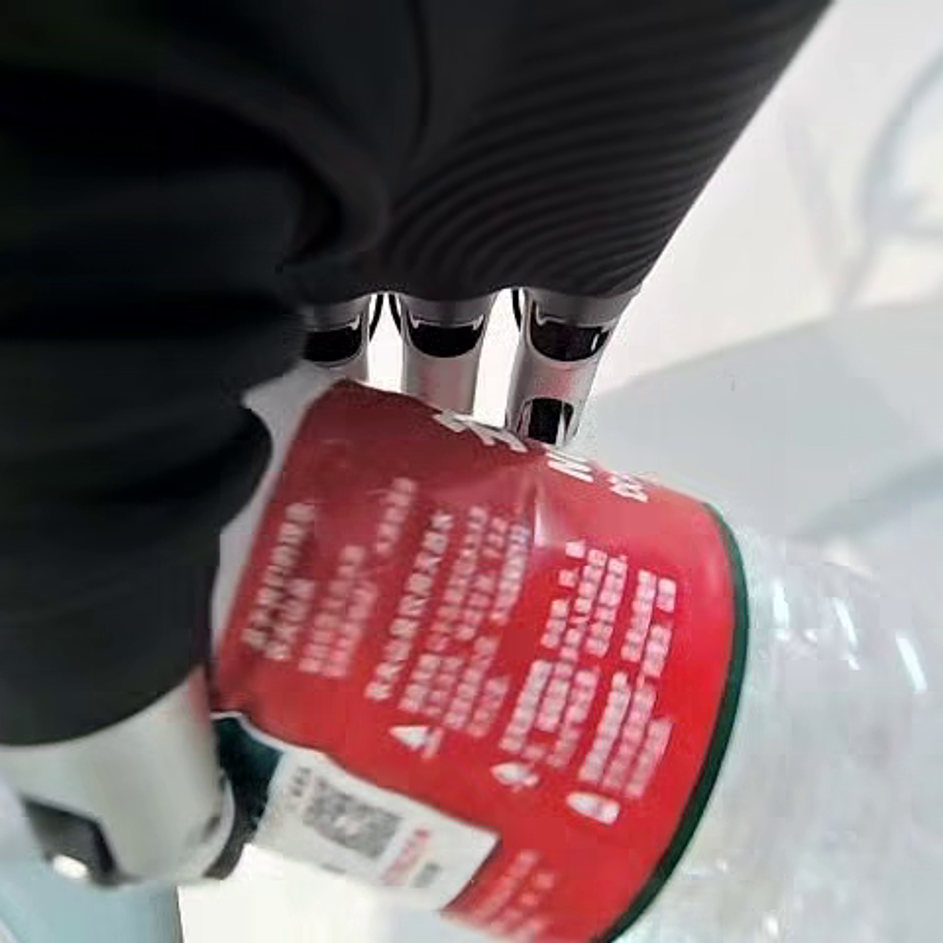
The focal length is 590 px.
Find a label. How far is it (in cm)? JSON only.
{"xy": [484, 633], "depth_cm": 9.1}
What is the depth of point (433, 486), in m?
0.098
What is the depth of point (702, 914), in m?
0.091
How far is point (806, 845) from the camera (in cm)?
9.2
